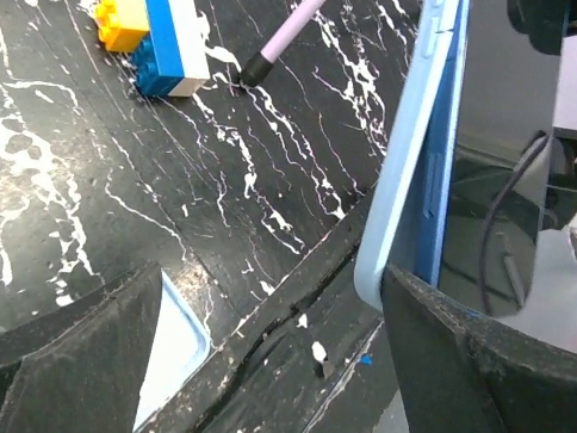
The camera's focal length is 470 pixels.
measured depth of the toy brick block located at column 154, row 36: 12.0 in
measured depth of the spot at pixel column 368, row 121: 18.6 in
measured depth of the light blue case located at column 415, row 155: 5.6 in
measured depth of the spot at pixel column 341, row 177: 17.0 in
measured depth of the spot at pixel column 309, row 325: 14.9 in
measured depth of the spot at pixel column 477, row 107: 5.7 in
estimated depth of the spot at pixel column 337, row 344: 15.4 in
